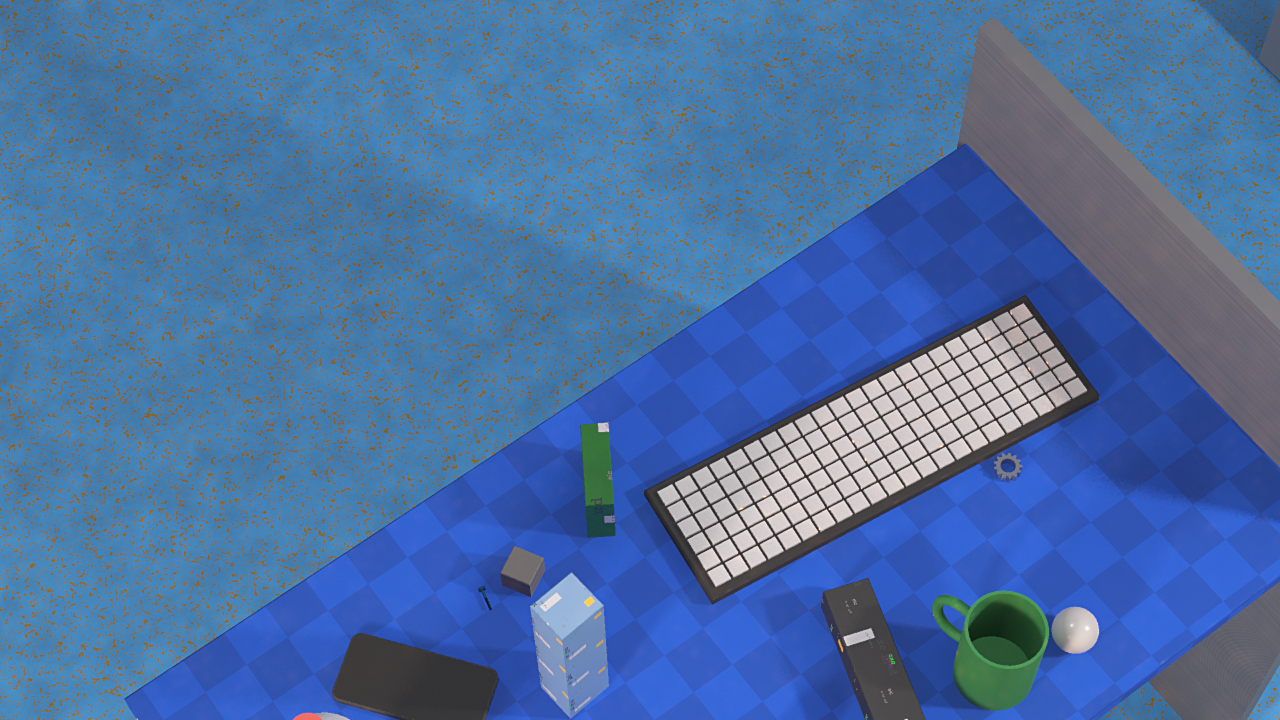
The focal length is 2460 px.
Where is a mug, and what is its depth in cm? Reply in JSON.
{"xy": [999, 642], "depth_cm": 227.7}
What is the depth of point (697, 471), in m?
2.350
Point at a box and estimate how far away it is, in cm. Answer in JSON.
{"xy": [597, 480], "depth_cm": 228.4}
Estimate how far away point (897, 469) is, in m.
2.350
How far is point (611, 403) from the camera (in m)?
2.404
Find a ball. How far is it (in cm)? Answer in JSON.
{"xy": [1075, 630], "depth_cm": 224.3}
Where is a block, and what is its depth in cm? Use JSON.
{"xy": [522, 571], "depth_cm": 228.8}
